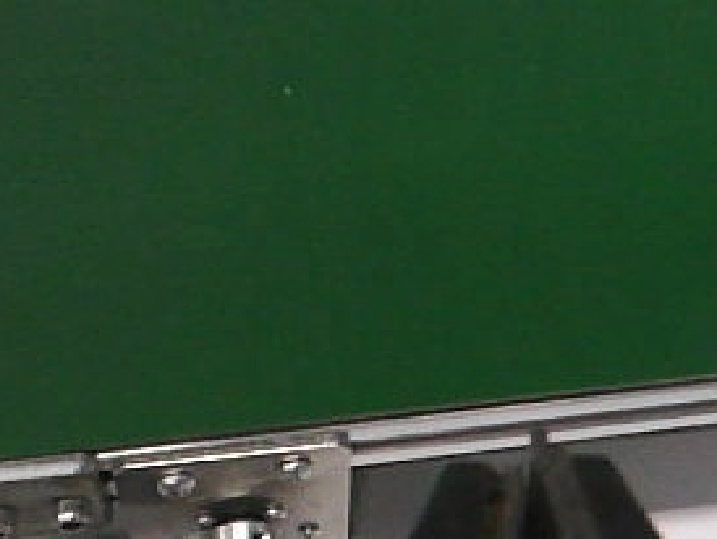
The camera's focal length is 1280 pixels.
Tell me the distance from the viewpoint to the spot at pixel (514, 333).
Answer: 292 mm.
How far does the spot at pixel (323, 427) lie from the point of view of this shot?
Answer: 282 mm.
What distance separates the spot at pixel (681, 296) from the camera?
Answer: 296 mm.
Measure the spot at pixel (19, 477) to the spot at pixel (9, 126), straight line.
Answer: 94 mm.
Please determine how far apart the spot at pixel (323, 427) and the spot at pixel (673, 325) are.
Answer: 84 mm.
